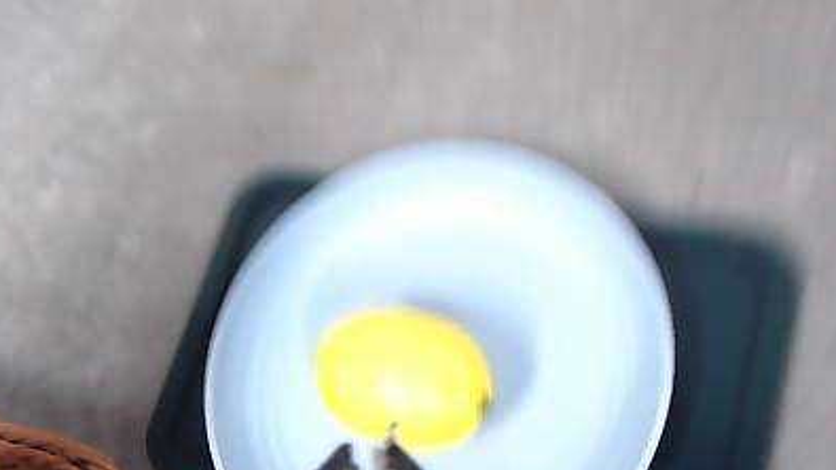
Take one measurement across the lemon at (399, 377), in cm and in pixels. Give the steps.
True size ≈ 6.9 cm
Endpoints: (316, 377), (489, 377)
Size in pixels = 489 - 316 = 173 px
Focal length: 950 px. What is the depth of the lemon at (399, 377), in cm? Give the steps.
Distance = focal length × true size / size in pixels = 950 × 6.9 / 173 = 37.9 cm
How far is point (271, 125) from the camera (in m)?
0.502
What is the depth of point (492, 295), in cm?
41.5
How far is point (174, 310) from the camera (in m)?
0.477
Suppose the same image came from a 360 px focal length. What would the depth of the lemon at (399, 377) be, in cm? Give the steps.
Distance = focal length × true size / size in pixels = 360 × 6.9 / 173 = 14.4 cm
